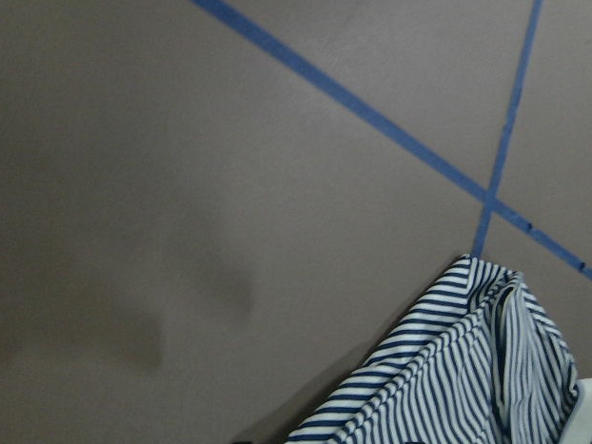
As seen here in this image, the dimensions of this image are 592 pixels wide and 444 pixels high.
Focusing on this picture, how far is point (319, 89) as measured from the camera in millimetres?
253

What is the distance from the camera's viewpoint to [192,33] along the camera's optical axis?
8.49 inches

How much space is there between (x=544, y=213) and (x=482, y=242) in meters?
0.09

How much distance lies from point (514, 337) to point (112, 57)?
0.30 meters

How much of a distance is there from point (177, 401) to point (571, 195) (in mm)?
364

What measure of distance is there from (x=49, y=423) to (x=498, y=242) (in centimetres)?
30.2

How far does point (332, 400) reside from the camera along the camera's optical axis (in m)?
0.24

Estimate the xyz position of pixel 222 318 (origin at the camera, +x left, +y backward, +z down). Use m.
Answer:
(0.036, -0.218, 0.047)

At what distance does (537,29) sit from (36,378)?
16.68 inches

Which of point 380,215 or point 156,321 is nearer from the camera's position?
point 156,321

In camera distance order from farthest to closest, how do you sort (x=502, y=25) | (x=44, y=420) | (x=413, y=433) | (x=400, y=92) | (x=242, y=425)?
1. (x=502, y=25)
2. (x=400, y=92)
3. (x=413, y=433)
4. (x=242, y=425)
5. (x=44, y=420)

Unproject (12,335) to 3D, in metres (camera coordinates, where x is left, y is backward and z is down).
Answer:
(0.111, -0.173, 0.045)

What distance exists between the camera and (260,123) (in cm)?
23.3

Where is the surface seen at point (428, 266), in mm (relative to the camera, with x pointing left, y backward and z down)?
(-88, -292, 30)

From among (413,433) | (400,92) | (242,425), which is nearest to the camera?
(242,425)

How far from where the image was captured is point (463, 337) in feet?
0.95

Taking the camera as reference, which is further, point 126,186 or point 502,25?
point 502,25

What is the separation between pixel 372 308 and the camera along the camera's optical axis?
0.27m

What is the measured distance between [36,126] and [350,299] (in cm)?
17.9

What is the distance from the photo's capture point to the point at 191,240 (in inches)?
8.33

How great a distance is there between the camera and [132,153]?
7.82 inches

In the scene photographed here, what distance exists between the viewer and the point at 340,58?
0.859ft

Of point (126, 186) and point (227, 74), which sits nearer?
point (126, 186)
